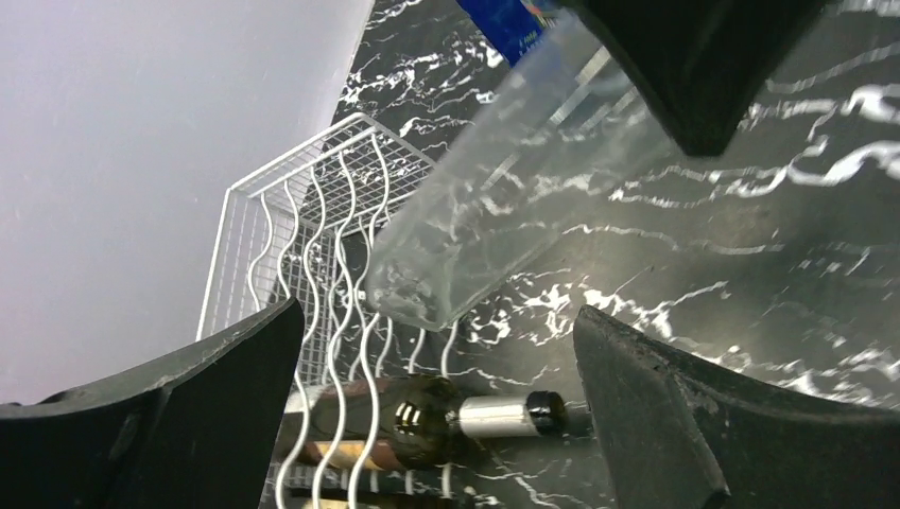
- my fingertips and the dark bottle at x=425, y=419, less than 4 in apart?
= nope
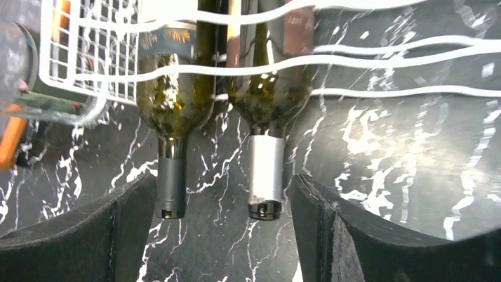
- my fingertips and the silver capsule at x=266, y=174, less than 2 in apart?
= nope
